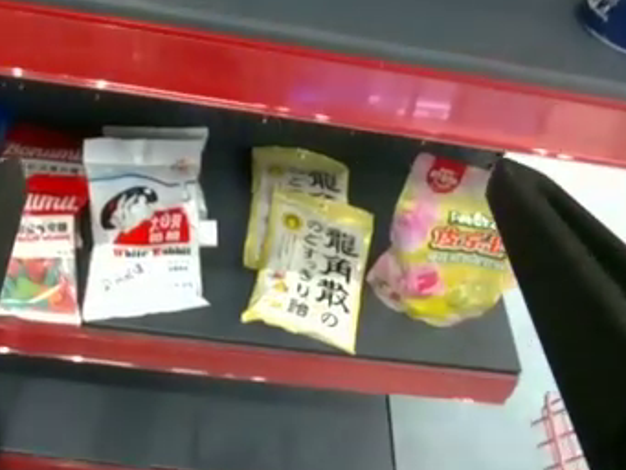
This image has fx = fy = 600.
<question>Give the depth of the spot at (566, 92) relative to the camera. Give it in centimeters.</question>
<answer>~38.3 centimeters</answer>
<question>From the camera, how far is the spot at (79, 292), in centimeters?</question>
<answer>~64.8 centimeters</answer>
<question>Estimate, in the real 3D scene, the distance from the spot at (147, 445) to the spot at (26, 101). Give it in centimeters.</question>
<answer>~57.3 centimeters</answer>
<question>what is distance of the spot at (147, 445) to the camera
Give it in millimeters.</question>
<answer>~961 millimeters</answer>
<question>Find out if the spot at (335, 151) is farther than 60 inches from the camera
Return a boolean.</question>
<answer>false</answer>
